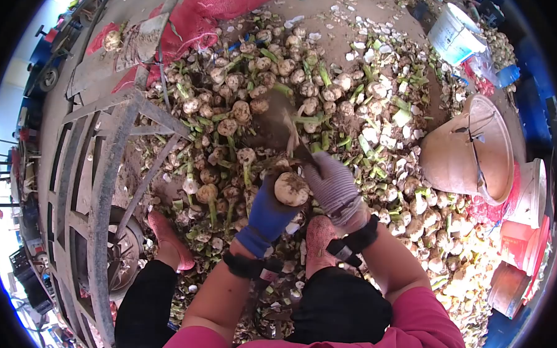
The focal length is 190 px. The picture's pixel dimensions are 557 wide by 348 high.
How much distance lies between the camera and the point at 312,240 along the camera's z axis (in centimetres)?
49.8

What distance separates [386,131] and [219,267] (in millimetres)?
579

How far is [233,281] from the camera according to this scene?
271 millimetres

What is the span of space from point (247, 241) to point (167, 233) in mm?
378

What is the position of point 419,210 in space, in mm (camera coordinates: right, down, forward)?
(402, 99, 427)

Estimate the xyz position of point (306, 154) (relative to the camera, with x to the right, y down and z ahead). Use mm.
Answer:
(46, -33, 311)

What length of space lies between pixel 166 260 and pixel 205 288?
26.9 centimetres

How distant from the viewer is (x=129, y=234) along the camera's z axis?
19.85 inches

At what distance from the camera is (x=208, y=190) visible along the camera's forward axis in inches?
19.90

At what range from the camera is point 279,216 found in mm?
306

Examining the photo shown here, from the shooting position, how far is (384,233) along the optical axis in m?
0.274

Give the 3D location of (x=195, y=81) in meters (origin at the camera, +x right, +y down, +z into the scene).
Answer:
(-0.305, -0.347, 0.597)

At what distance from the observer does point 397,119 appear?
0.502 metres

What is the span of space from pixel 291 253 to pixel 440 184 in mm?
507

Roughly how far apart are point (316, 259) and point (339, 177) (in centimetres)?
29.0

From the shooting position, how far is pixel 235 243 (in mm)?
301

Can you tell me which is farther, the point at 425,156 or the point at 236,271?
the point at 425,156

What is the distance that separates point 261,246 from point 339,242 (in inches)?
5.24

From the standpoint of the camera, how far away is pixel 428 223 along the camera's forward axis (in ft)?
1.326

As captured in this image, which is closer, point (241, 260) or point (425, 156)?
point (241, 260)

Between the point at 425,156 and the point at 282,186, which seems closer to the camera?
the point at 282,186
